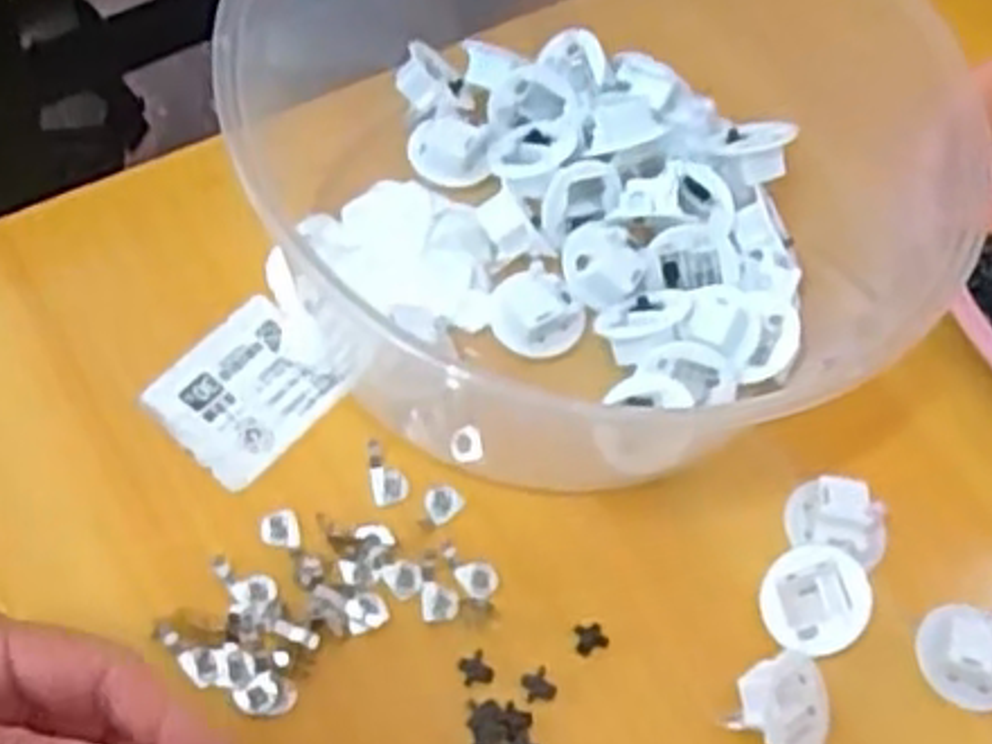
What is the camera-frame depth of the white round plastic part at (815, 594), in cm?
40.4
